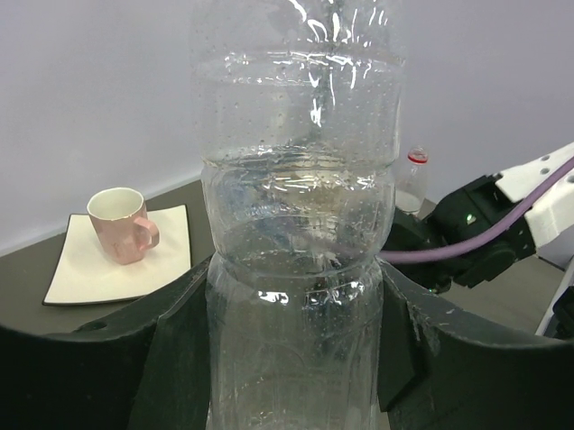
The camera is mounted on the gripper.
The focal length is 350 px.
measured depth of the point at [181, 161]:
32 inches
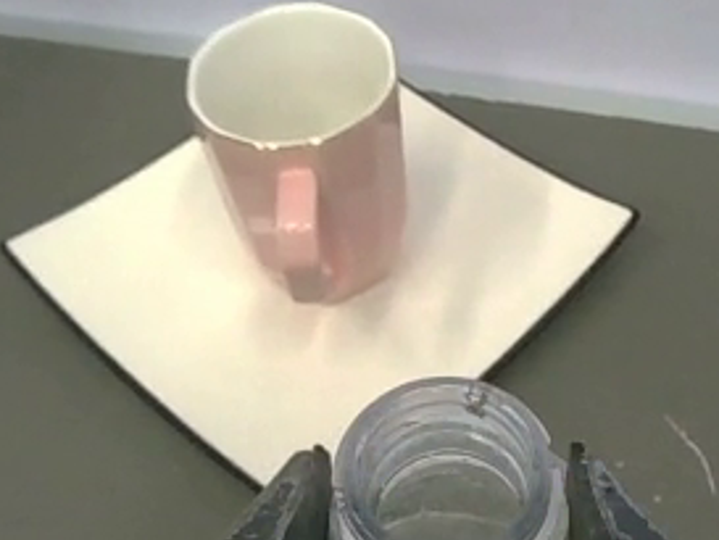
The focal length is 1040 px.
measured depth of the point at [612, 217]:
19 inches
